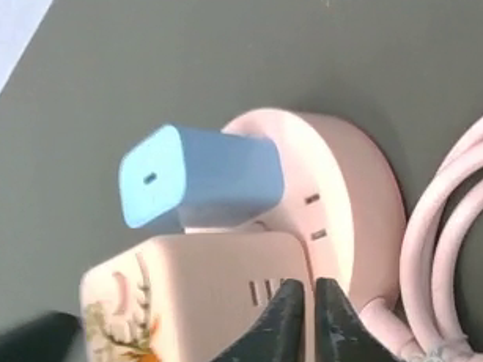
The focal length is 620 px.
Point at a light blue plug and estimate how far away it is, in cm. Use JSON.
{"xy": [188, 178], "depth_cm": 20.3}
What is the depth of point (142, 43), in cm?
36.7
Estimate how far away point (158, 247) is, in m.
0.182
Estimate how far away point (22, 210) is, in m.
0.497
